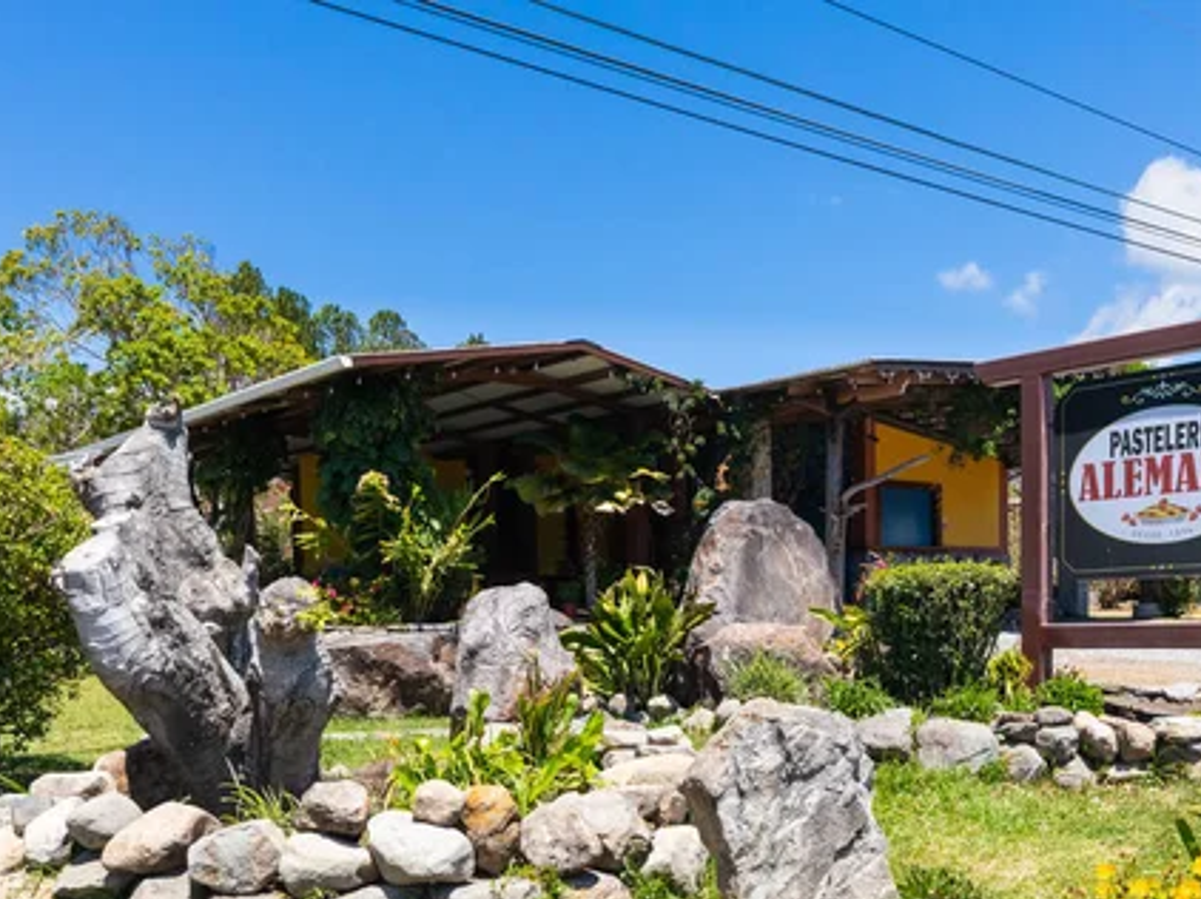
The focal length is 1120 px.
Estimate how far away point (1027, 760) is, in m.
7.26
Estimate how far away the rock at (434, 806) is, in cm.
472.7
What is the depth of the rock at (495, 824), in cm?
470.7
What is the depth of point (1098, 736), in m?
7.39
